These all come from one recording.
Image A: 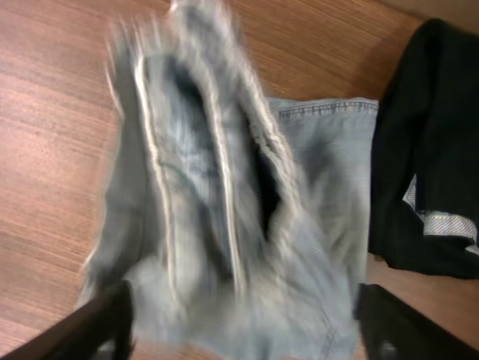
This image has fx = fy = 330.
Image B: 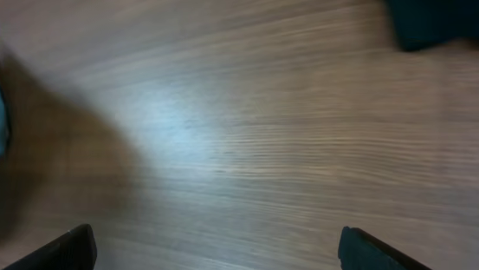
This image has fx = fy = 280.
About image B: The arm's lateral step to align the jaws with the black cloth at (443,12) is 0.153 meters right.
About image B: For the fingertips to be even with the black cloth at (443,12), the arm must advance 0.142 meters.
